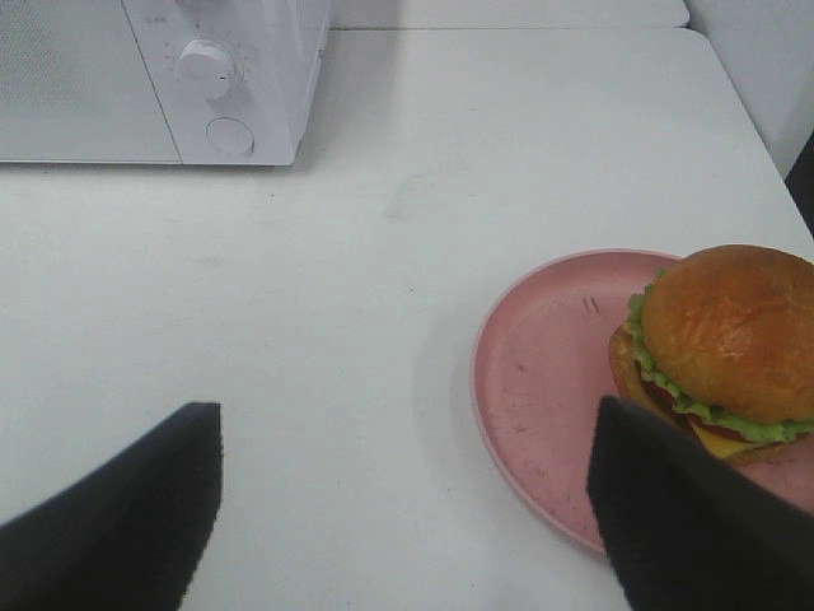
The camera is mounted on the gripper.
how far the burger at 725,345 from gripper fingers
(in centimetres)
The gap from the gripper tips to the burger at 725,345 is around 24.0cm.

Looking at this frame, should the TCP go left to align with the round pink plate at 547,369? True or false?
false

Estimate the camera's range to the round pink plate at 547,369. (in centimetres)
The estimated depth of the round pink plate at 547,369 from the camera is 40.1cm.

